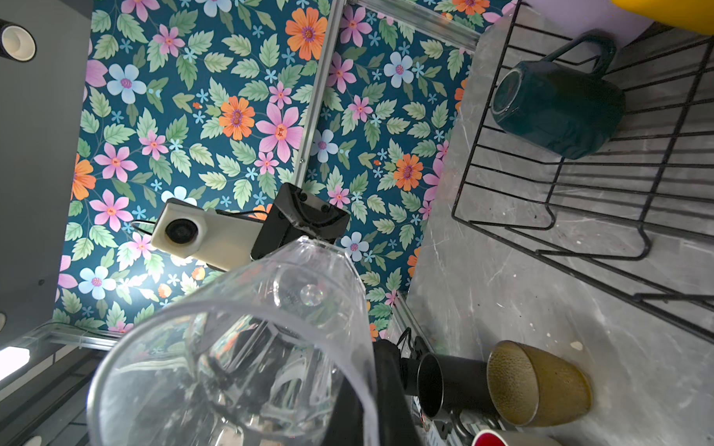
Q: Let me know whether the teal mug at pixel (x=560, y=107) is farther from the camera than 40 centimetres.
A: no
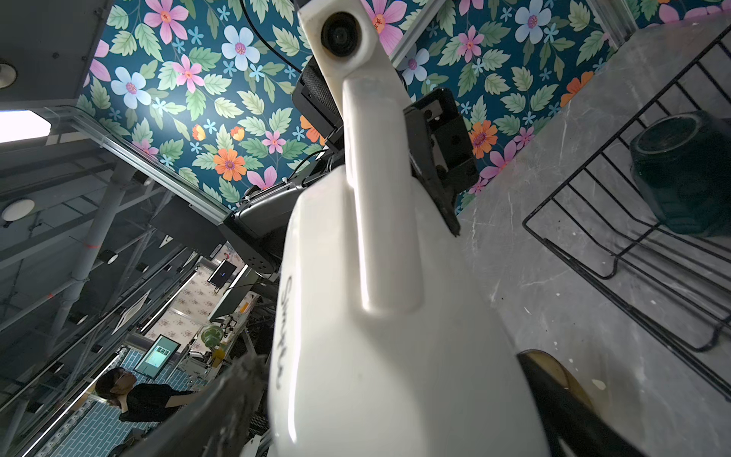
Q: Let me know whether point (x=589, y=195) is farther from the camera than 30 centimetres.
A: yes
